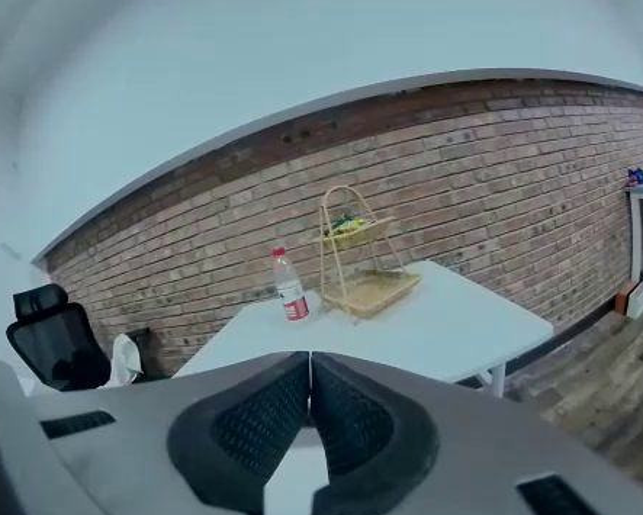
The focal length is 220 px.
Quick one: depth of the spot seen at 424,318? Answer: ~0.459 m
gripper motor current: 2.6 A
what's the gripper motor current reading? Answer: 2.6 A
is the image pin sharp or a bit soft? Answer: It's a bit soft, with fine detail smeared, though the main objects are still recognisable.
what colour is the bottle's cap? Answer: red
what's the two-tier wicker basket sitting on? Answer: It's standing on the white table, next to the plastic bottle.
